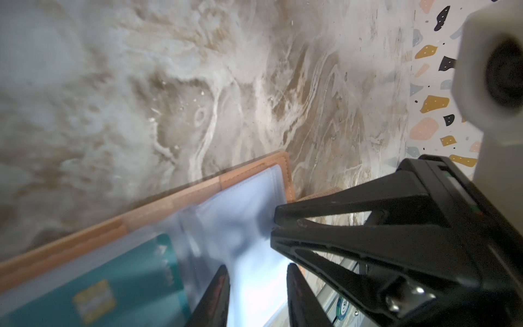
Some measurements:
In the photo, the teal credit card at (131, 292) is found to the left of the gripper.
